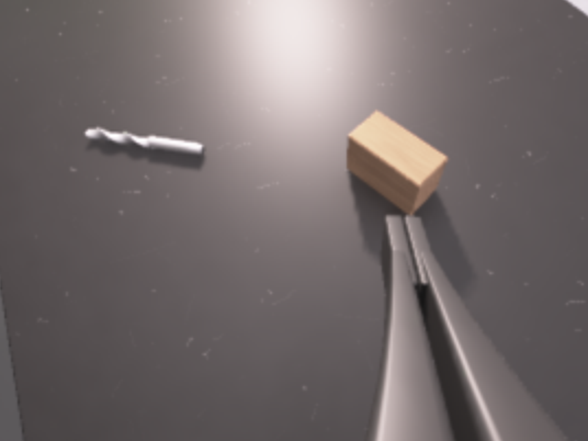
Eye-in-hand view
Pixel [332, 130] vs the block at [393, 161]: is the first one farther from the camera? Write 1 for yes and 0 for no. 1
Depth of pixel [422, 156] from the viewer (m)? 0.236
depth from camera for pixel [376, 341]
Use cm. 22.7
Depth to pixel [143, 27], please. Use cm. 38.1
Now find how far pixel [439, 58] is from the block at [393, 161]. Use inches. 6.0
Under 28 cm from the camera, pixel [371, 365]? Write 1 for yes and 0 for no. 1
